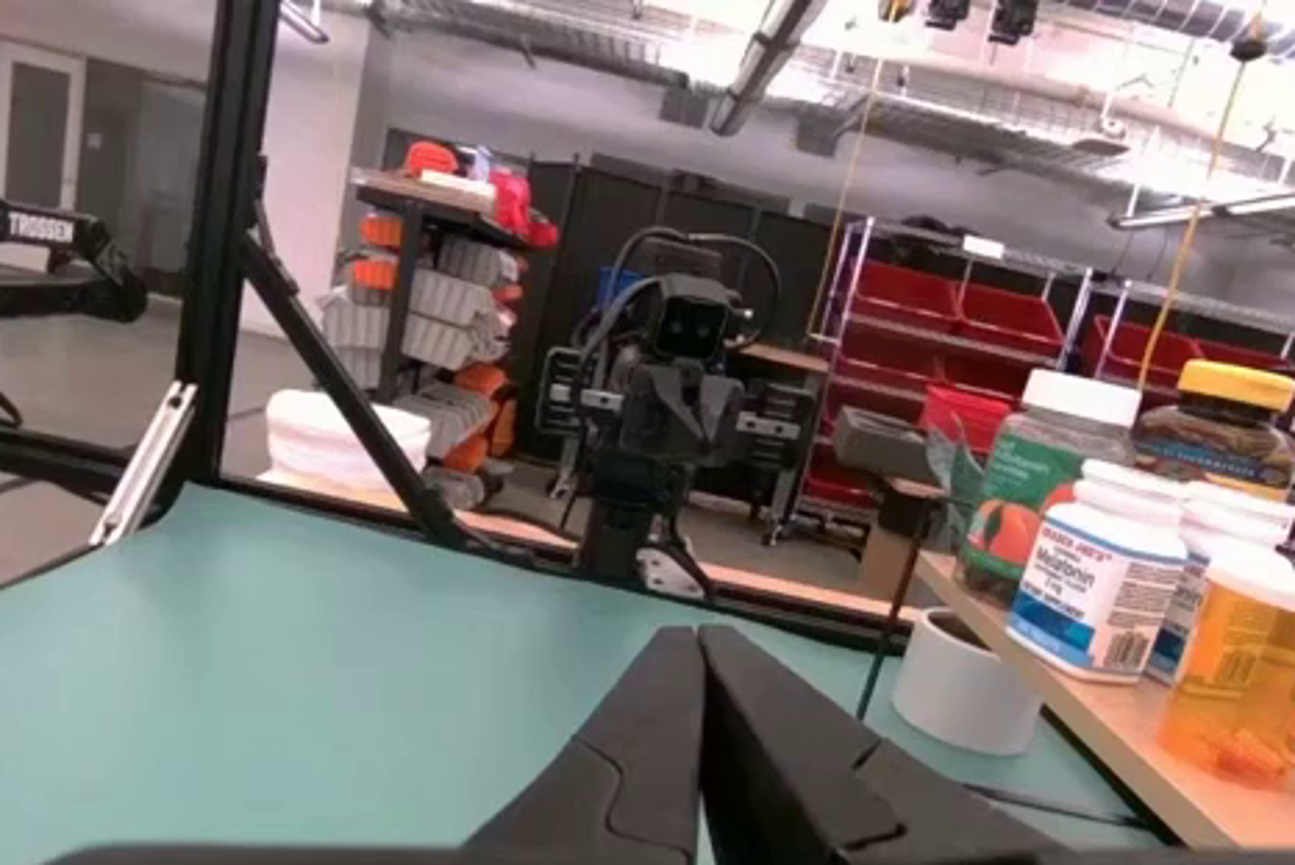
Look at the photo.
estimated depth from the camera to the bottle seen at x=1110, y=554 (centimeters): 34.5
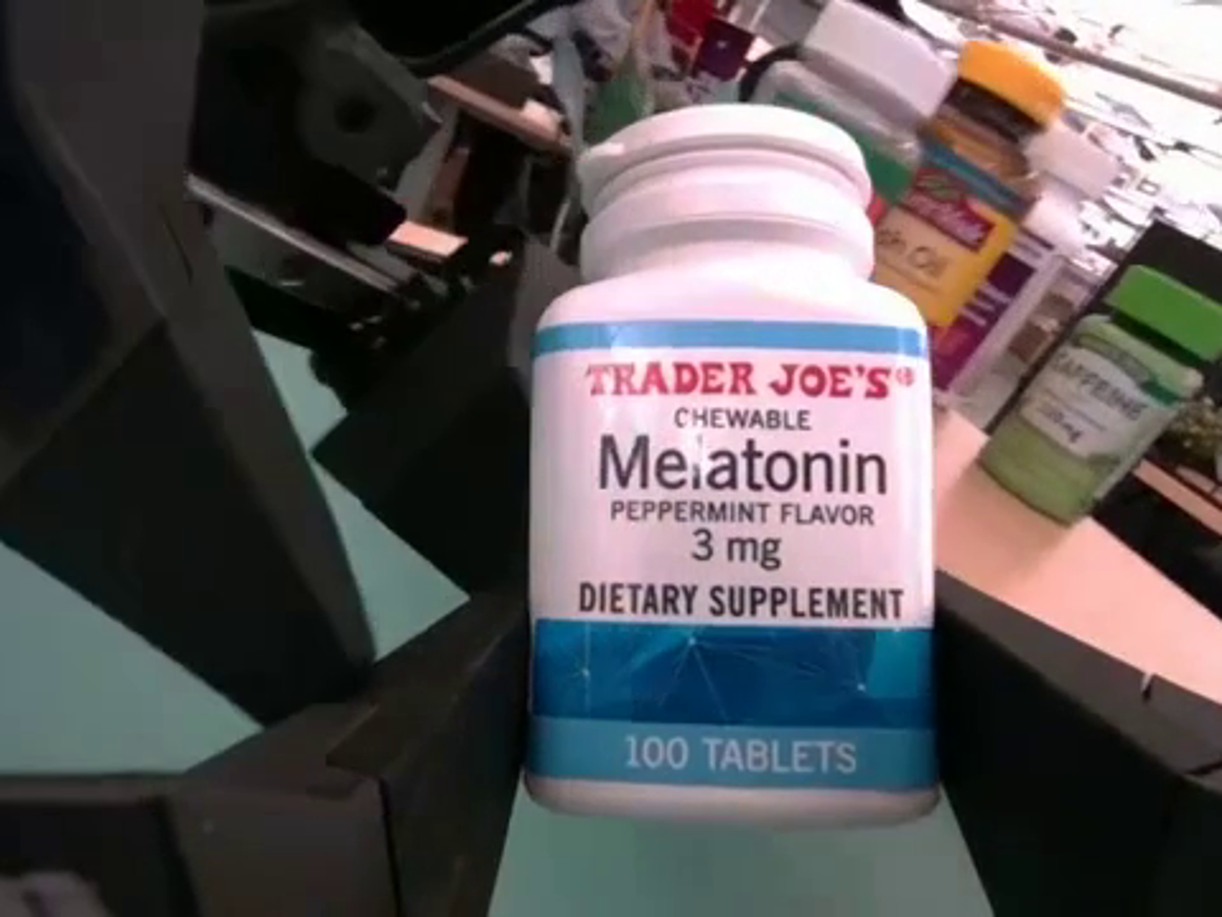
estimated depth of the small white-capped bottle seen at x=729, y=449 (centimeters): 9.1
